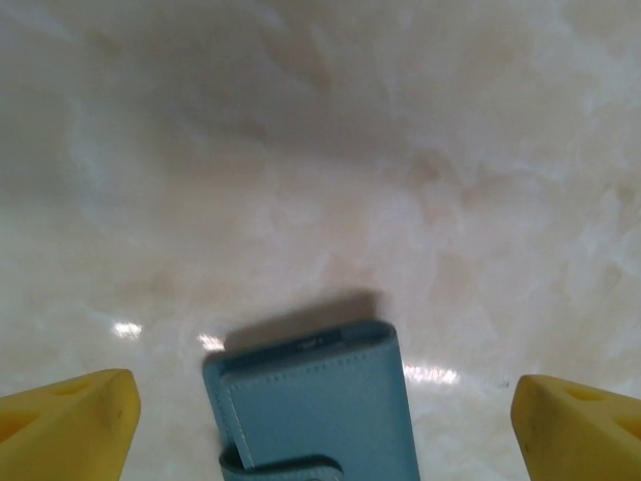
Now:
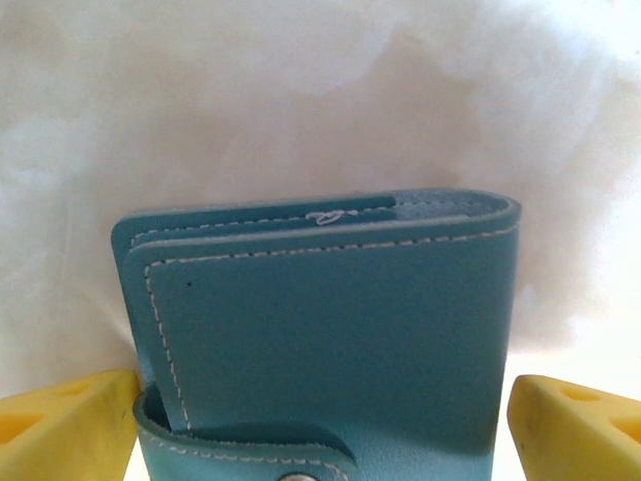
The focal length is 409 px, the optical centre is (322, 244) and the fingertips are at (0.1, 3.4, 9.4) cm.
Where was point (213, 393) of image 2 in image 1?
[265, 447]
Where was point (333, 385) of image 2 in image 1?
[323, 434]
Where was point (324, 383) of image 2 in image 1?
[319, 434]
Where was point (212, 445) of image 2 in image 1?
[267, 472]
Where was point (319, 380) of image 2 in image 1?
[316, 433]
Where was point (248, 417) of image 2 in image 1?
[285, 455]
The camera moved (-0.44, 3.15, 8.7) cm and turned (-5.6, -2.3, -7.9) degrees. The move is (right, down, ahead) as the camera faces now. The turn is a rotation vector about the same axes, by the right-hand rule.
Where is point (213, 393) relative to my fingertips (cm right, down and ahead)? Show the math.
Match in image 1: (265, 447)
Lens distortion: small
Without the rotation = (265, 447) rotated by (5.6, 2.3, 7.9) degrees = (260, 390)
Shift in x = 260 - 213 = 47 px
Pixels from centre = 260 - 322 = -62 px
Depth = (focal length * move right - pixels from centre * move ahead) / shift = (409 * (-0.44) - (-62) * 8.7) / 47 = (-179.96 - (-539.4)) / 47 = 359.44 / 47 = 7.6 cm
Right of the camera = (x - centre x) * depth / focal length = (213 - 322) * 7.6 / 409 = -2.0 cm
Down from the camera = (y - centre y) * depth / focal length = (393 - 244) * 7.6 / 409 = 2.8 cm
Offset = (right, down, depth) - fingertips = (-2.0, 2.8, 7.6) - (0.1, 3.4, 9.4) = (-2.1, -0.6, -1.8) cm
Would the fingertips close on that exact spot? maybe
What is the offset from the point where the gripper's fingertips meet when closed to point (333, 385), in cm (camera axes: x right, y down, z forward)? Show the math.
Match in image 1: (323, 434)
Lens distortion: small
Without the rotation = (323, 434) rotated by (5.6, 2.3, 7.9) degrees = (317, 387)
Shift in x = 317 - 333 = -16 px
Pixels from centre = 317 - 322 = -5 px
Depth = (focal length * move right - pixels from centre * move ahead) / shift = (409 * (-0.44) - (-5) * 8.7) / (-16) = (-179.96 - (-43.5)) / (-16) = -136.46 / (-16) = 8.5 cm
Right of the camera = (x - centre x) * depth / focal length = (333 - 322) * 8.5 / 409 = 0.2 cm
Down from the camera = (y - centre y) * depth / focal length = (385 - 244) * 8.5 / 409 = 2.9 cm
Offset = (right, down, depth) - fingertips = (0.2, 2.9, 8.5) - (0.1, 3.4, 9.4) = (0.1, -0.5, -0.9) cm
Would the fingertips close on that exact spot? yes
